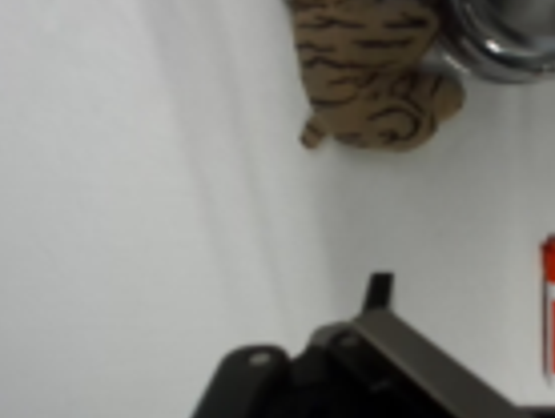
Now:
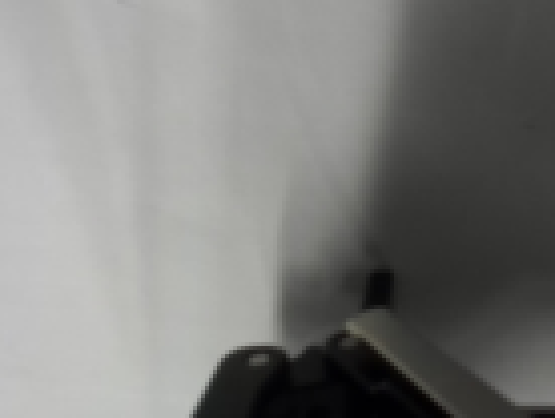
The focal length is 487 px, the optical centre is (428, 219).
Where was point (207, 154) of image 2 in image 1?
[474, 277]
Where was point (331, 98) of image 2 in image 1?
[519, 247]
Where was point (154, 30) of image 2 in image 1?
[452, 241]
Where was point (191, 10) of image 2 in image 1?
[464, 231]
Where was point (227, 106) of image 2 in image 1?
[480, 259]
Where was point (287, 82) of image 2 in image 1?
[501, 246]
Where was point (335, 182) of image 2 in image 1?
[524, 275]
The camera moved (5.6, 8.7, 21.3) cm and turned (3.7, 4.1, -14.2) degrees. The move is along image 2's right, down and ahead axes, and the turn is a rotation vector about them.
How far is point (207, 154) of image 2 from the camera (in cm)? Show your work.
In image 1: (474, 277)
Lens distortion: small
Corrected for the turn = (474, 277) rotated by (-3.7, -4.1, 14.2) degrees = (420, 314)
Parallax in x = 420 - 207 = 213 px
Pixels from centre = 420 - 428 = -8 px
Depth = (focal length * move right - pixels from centre * move ahead) / parallax = (487 * 5.6 - (-8) * 21.3) / 213 = (2727.2 - (-170.4)) / 213 = 2897.6 / 213 = 13.6 cm
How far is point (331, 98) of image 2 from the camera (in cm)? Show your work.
In image 1: (519, 247)
Lens distortion: small
Corrected for the turn = (519, 247) rotated by (-3.7, -4.1, 14.2) degrees = (471, 295)
Parallax in y = 295 - 98 = 197 px
Pixels from centre = 295 - 219 = 76 px
Depth = (focal length * move down - pixels from centre * move ahead) / parallax = (487 * 8.7 - 76 * 21.3) / 197 = (4236.9 - 1618.8) / 197 = 2618.1 / 197 = 13.3 cm
